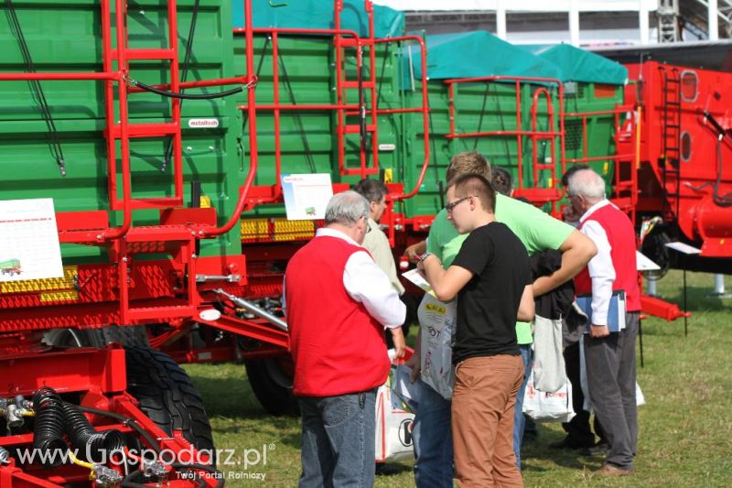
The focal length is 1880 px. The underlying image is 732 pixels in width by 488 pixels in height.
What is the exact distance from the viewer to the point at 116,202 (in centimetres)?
855

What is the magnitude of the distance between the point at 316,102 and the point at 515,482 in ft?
19.8

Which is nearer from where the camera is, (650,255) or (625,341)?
(625,341)

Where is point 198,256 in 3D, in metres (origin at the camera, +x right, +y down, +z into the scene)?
(-0.86, 0.07, 9.63)

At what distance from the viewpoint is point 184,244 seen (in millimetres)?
8933

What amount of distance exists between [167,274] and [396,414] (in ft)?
6.72

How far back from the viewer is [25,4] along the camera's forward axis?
8868 mm

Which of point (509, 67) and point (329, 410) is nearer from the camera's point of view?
point (329, 410)

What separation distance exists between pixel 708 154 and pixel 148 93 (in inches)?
636

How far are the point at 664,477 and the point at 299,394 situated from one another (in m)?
3.90

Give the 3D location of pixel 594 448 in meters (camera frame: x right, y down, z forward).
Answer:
(1.48, 1.33, 12.22)

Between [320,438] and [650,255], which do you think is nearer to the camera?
[320,438]

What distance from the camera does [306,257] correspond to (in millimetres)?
7950

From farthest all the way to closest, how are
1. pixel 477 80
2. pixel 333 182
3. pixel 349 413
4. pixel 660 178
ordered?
1. pixel 660 178
2. pixel 477 80
3. pixel 333 182
4. pixel 349 413

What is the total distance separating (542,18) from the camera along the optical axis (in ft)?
181

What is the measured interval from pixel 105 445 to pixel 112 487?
20 cm

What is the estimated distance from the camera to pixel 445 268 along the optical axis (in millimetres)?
8606

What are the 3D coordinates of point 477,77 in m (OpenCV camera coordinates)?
(1.09, -1.63, 18.40)

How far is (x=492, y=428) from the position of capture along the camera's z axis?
794 cm

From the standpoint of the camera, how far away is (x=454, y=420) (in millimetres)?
7983

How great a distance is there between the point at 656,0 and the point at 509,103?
3575 centimetres

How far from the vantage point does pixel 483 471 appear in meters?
7.90

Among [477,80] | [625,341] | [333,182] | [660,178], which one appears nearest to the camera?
[625,341]
